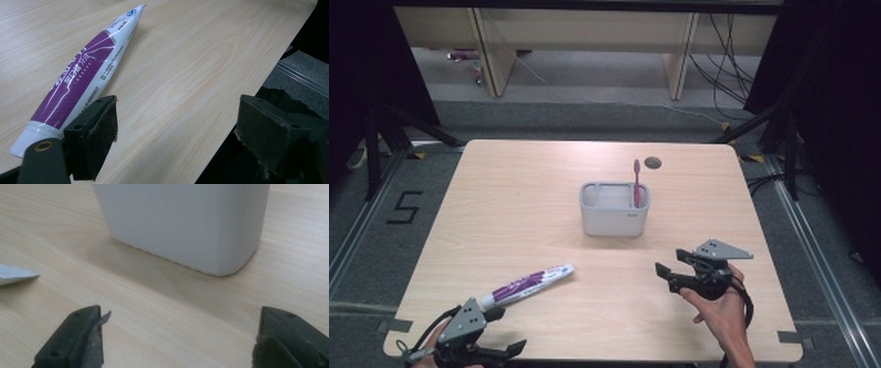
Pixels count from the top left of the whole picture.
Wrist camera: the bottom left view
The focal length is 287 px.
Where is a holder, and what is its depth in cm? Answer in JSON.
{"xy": [184, 201], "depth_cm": 20.0}
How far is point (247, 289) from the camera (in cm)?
22.5
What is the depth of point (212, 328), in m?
0.207
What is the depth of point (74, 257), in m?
0.288
